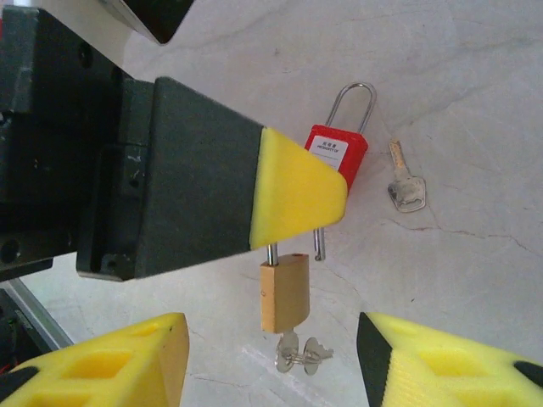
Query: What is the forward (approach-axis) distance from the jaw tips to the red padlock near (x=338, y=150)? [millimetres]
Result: Approx. 153 millimetres.
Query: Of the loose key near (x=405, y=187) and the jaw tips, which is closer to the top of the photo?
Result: The loose key near (x=405, y=187) is closer to the top edge than the jaw tips.
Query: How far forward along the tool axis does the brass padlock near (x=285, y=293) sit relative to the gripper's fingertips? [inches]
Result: Approximately 1.0 inches.
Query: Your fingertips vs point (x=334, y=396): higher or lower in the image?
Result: The fingertips are higher in the image.
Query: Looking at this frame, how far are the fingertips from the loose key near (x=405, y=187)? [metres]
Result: The loose key near (x=405, y=187) is 0.160 metres away.
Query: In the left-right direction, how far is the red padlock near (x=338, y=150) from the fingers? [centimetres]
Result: Around 4.6 centimetres to the right.
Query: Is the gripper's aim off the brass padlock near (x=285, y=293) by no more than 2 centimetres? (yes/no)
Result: yes
